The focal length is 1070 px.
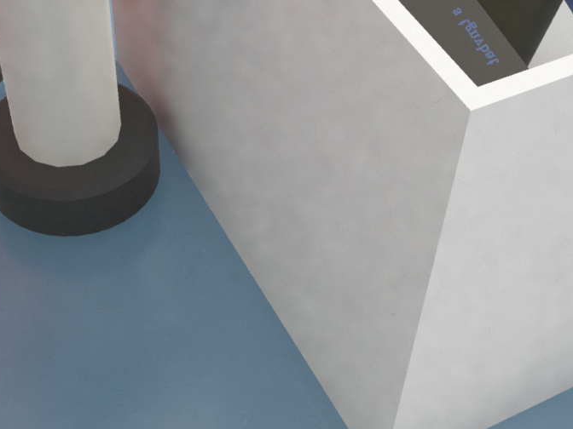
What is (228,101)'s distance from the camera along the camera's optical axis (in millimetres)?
477

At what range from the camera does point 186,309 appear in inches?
20.32

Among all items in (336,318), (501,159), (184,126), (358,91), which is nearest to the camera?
(501,159)

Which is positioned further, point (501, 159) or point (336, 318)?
point (336, 318)

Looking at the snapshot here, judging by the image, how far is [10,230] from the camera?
54.3cm

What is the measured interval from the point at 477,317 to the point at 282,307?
0.436ft

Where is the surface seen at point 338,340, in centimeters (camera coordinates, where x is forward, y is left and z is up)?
(45.2, -2.2, -5.3)

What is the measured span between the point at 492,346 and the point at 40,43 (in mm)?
231

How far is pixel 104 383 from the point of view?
19.18 inches

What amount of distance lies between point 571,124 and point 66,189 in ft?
0.888

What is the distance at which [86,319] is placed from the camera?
50.9cm

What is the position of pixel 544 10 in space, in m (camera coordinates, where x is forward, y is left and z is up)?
(0.581, -0.140, 0.111)

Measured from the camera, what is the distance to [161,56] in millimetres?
546

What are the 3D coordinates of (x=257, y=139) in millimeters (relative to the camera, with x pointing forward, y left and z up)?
(458, 12, 32)

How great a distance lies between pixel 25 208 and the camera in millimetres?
526

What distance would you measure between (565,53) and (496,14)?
9.4 cm

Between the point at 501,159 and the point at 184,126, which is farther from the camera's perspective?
the point at 184,126

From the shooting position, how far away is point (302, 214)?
1.445ft

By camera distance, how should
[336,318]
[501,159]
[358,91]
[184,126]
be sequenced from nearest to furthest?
[501,159] < [358,91] < [336,318] < [184,126]

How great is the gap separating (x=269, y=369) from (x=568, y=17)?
0.322 m

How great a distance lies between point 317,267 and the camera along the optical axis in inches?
17.52

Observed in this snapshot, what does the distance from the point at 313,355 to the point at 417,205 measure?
0.529ft

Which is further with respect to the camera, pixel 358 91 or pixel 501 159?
pixel 358 91
